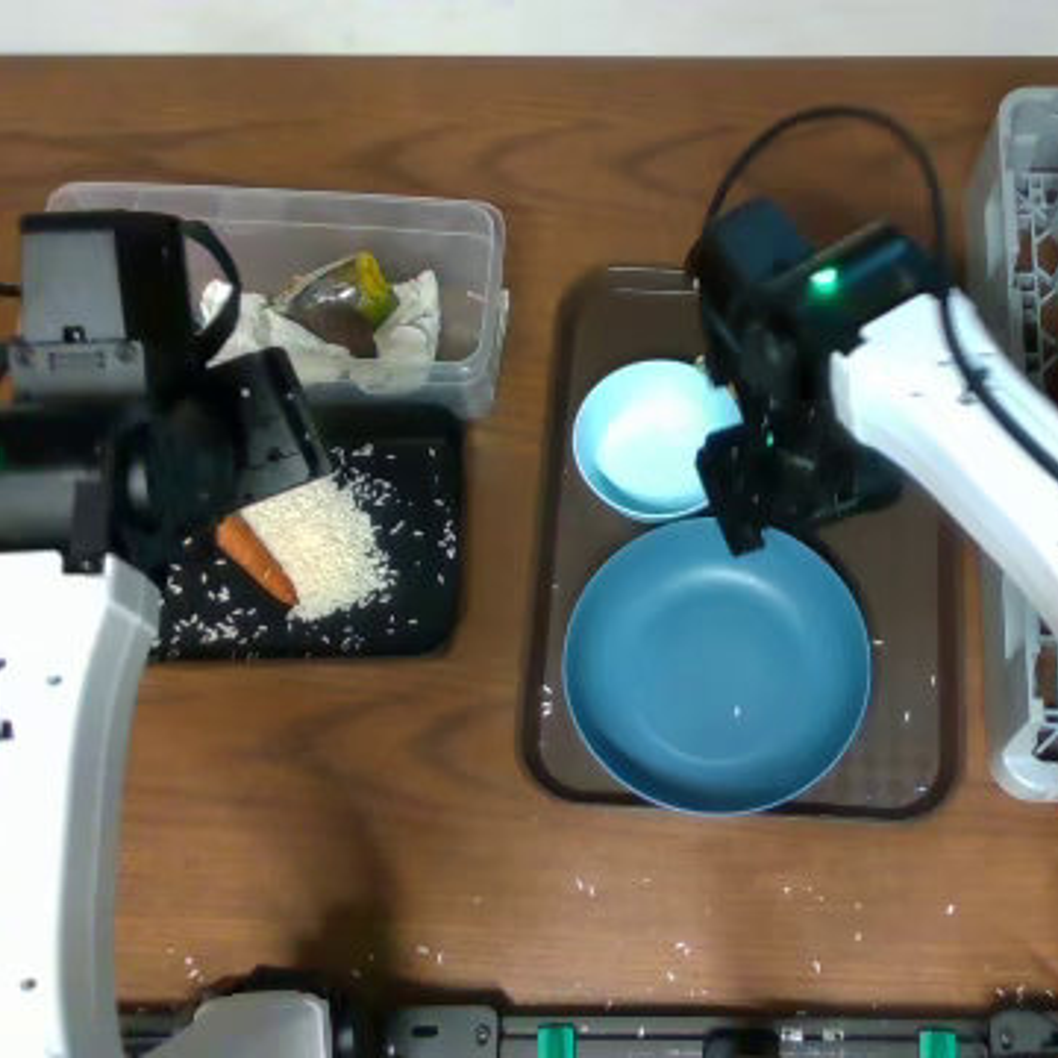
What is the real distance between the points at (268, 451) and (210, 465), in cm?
7.2
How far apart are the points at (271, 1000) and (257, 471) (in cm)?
27.0
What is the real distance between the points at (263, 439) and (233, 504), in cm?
3.4
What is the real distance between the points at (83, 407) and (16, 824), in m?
0.141
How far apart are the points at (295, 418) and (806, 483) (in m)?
0.271
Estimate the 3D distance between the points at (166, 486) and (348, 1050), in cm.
36.1
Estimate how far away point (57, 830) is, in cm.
41.2
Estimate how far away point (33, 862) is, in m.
0.406
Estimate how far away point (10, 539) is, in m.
0.437
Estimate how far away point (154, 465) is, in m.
0.465
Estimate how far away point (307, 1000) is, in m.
0.676
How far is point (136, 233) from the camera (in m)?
0.514
